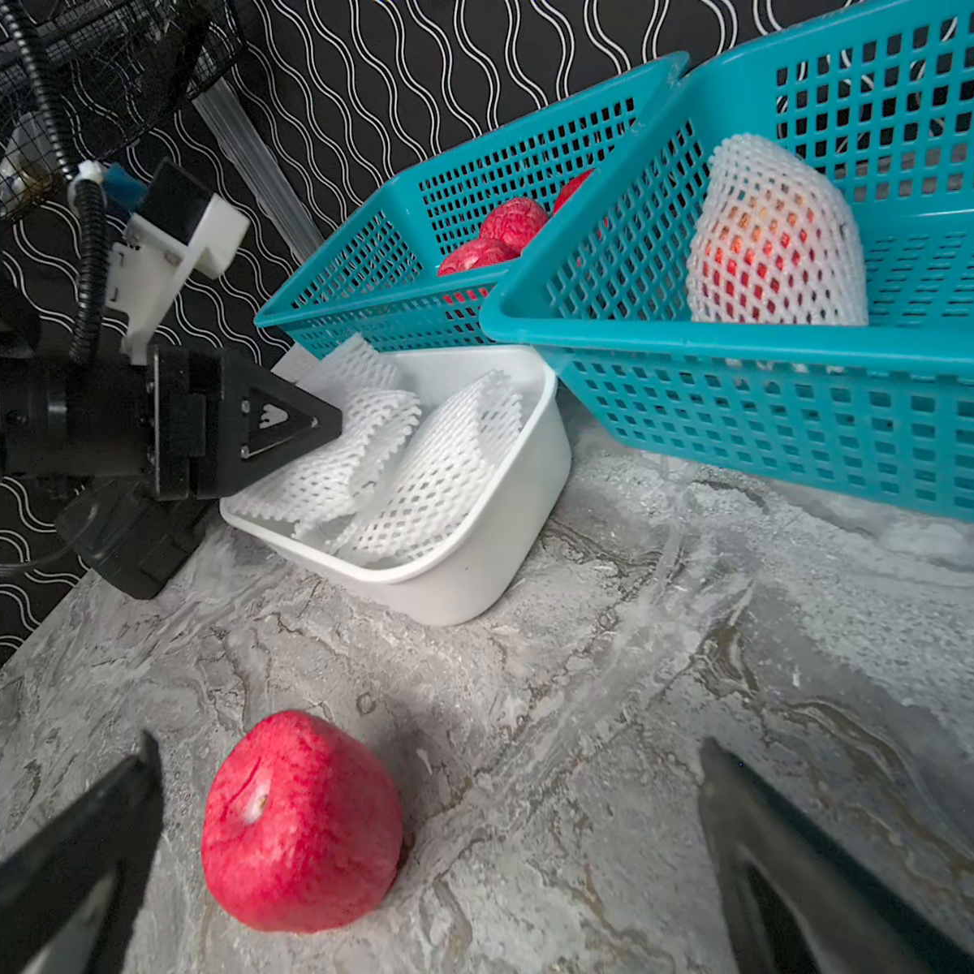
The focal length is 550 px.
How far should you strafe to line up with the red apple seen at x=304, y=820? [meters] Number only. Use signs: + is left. 0.048
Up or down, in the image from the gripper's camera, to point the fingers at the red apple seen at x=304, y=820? down
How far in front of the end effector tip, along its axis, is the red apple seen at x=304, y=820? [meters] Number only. 0.060
